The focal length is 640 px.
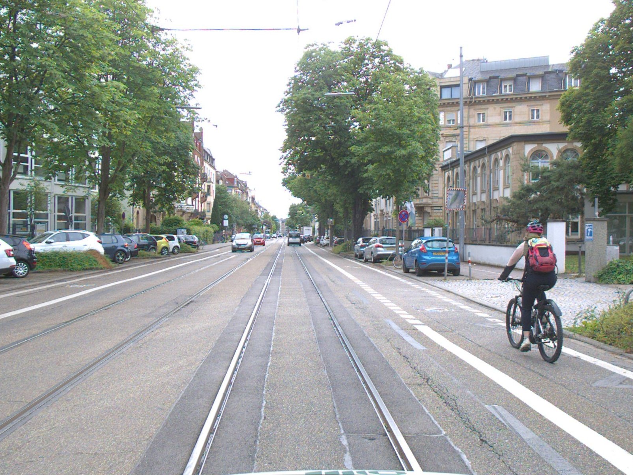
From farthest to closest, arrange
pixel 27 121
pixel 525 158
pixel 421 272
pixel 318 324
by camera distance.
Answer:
pixel 525 158, pixel 421 272, pixel 27 121, pixel 318 324

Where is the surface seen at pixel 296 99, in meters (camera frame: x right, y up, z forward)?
(-1.40, 9.31, 45.08)

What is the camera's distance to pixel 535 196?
37.7 metres

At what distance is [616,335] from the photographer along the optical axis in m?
9.96

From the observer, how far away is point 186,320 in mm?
11260

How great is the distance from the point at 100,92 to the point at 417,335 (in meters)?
21.0

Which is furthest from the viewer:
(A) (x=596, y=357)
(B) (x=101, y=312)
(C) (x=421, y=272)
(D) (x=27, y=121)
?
(C) (x=421, y=272)

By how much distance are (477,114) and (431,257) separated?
52111 millimetres

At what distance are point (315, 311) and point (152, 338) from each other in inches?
161

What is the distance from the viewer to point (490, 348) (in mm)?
9161

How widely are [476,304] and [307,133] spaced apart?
127 feet

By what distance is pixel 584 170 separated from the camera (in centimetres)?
3720

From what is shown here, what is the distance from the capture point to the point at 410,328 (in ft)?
35.3

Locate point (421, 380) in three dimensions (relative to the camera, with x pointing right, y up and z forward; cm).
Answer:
(110, -144, 674)

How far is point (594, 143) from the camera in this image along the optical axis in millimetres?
36493

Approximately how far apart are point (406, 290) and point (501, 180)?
31517 mm

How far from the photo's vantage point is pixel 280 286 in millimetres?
18562

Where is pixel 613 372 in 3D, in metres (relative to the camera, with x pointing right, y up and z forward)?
(3.50, -1.51, 7.49)

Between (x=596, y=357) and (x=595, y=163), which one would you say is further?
(x=595, y=163)

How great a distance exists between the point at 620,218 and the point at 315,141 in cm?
2430

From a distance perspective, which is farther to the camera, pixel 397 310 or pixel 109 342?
pixel 397 310

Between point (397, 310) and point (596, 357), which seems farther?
point (397, 310)

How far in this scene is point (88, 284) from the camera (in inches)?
760
